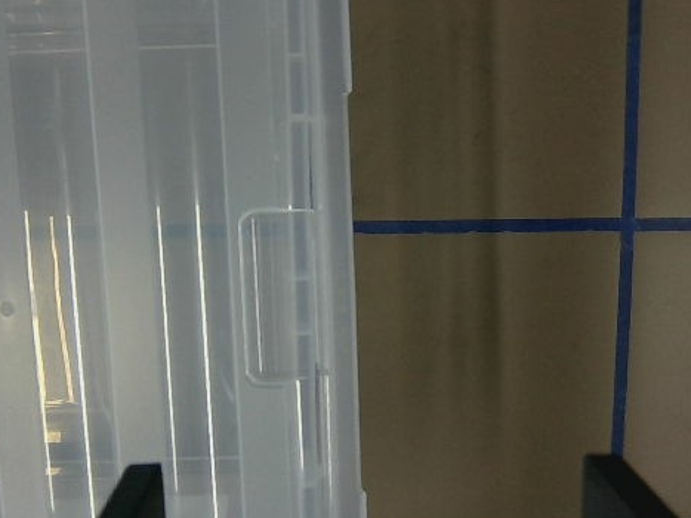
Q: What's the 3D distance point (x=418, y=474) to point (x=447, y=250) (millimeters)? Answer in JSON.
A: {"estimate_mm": 175}
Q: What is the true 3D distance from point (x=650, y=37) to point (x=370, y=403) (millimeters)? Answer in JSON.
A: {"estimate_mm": 338}
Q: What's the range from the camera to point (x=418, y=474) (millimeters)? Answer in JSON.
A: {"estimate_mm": 542}
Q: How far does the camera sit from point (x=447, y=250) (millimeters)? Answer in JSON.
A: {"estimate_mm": 516}
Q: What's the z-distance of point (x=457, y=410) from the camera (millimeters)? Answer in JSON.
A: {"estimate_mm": 536}
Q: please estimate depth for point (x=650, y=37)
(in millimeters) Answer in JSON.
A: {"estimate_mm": 498}
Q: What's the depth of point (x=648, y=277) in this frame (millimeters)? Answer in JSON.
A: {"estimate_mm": 526}
